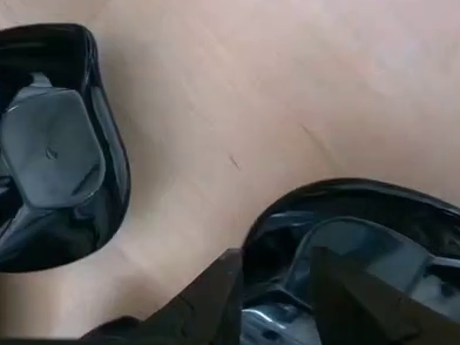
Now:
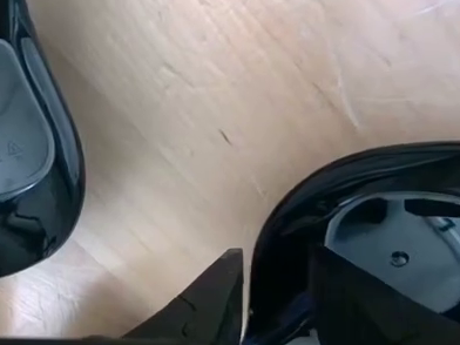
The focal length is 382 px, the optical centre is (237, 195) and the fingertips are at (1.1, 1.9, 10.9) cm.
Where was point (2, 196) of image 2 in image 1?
[64, 206]
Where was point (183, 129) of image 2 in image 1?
[204, 157]
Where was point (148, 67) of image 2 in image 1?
[180, 111]
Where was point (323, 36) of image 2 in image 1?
[307, 90]
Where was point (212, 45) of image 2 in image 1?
[227, 95]
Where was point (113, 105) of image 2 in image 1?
[154, 142]
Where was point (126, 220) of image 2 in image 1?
[156, 227]
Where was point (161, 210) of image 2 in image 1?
[183, 219]
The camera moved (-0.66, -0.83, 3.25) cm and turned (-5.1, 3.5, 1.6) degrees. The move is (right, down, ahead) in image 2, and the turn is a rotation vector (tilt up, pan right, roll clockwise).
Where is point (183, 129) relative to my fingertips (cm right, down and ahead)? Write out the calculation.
Match in image 1: (204, 157)
Lens distortion: small
Without the rotation = (204, 157) rotated by (5.1, -3.5, -1.6) degrees = (178, 123)
Parallax in y = 123 - 129 = -6 px, too small to triangulate
Depth ≈ 10.9 cm
Right of the camera = (x - centre x) * depth / focal length = (183 - 237) * 10.9 / 382 = -1.5 cm
Down from the camera = (y - centre y) * depth / focal length = (129 - 195) * 10.9 / 382 = -1.9 cm
Offset = (right, down, depth) - fingertips = (-1.5, -1.9, 10.9) - (1.1, 1.9, 10.9) = (-2.6, -3.8, 0.0) cm
Between the fingers? no
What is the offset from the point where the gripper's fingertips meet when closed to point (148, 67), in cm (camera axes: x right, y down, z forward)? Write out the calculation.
Match in image 1: (180, 111)
Lens distortion: small
Without the rotation = (180, 111) rotated by (5.1, -3.5, -1.6) degrees = (151, 75)
Parallax in y = 75 - 67 = 8 px, too small to triangulate
Depth ≈ 10.4 cm
Right of the camera = (x - centre x) * depth / focal length = (148 - 237) * 10.4 / 382 = -2.4 cm
Down from the camera = (y - centre y) * depth / focal length = (67 - 195) * 10.4 / 382 = -3.5 cm
Offset = (right, down, depth) - fingertips = (-2.4, -3.5, 10.4) - (1.1, 1.9, 10.9) = (-3.5, -5.4, -0.5) cm
Between the fingers? no
